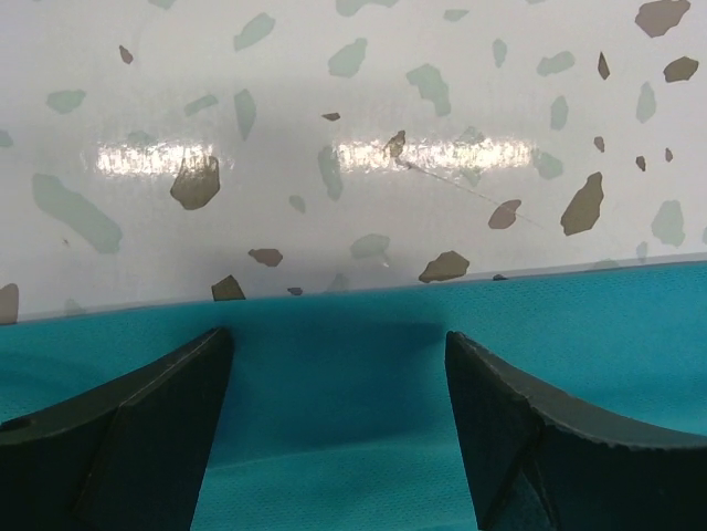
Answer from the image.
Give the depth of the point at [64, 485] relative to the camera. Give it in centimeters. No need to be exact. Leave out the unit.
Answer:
6
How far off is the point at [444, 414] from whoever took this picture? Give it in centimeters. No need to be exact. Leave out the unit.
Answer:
16
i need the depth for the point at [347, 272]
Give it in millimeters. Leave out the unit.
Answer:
153
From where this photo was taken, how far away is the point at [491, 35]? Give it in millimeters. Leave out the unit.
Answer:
144
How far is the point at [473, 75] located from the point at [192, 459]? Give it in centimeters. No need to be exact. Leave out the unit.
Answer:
15
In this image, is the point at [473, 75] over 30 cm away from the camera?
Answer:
nope
